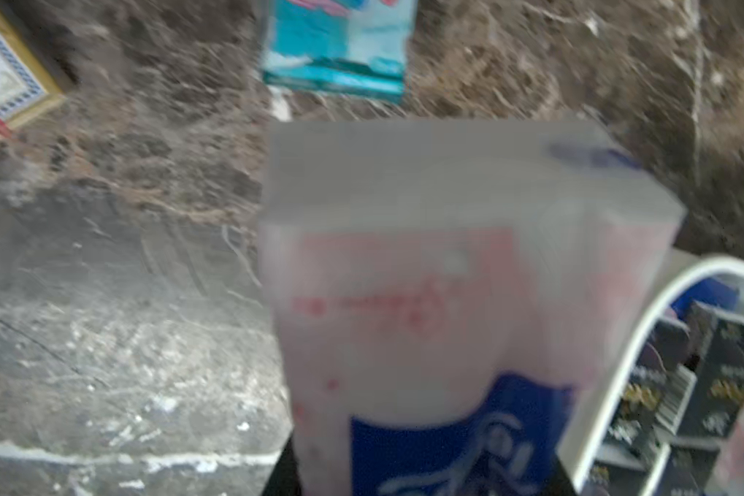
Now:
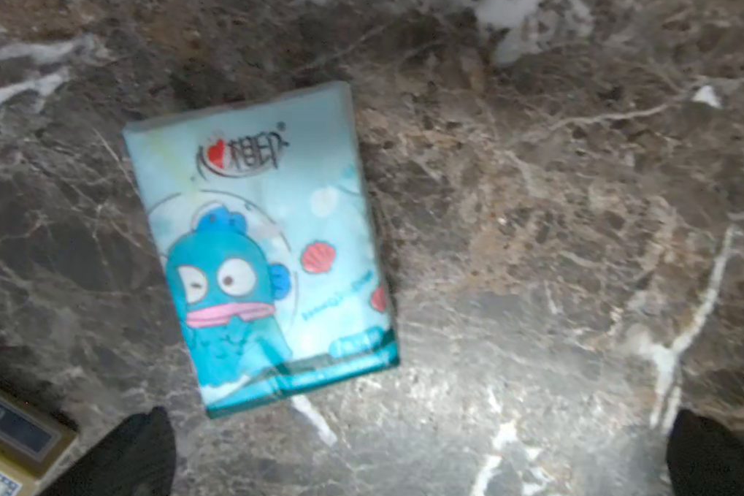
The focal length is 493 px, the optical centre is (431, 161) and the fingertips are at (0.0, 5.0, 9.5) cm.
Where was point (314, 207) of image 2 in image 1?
out of view
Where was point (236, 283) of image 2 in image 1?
out of view
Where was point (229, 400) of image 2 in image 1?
[291, 72]
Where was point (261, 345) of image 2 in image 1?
[328, 37]
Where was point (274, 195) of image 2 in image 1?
out of view
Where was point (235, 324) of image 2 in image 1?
[317, 12]
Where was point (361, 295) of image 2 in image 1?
[401, 34]
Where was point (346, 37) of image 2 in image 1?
out of view
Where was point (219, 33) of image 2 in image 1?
out of view
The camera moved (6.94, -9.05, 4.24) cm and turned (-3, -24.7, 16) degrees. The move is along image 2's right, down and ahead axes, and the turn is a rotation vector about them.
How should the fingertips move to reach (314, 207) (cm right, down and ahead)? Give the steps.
Match in image 1: out of view, so can't triangulate
Depth by eye ≈ 12.0 cm
Right of the camera = (x - centre x) × depth / focal length = (314 - 431) × 12.0 / 493 = -2.8 cm
Down from the camera = (y - centre y) × depth / focal length = (207 - 161) × 12.0 / 493 = 1.1 cm
Offset = (right, down, depth) - fingertips = (-2.8, 1.1, 12.0) - (0.0, 5.0, 9.5) = (-2.8, -3.9, 2.5) cm
Would the fingertips close on that exact spot? no
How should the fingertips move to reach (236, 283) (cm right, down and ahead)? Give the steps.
Match in image 1: out of view, so can't triangulate
Depth by eye ≈ 12.2 cm
Right of the camera ≈ -4.8 cm
Down from the camera ≈ 2.8 cm
Offset = (right, down, depth) - fingertips = (-4.8, 2.8, 12.2) - (0.0, 5.0, 9.5) = (-4.8, -2.2, 2.7) cm
Would the fingertips close on that exact spot? no
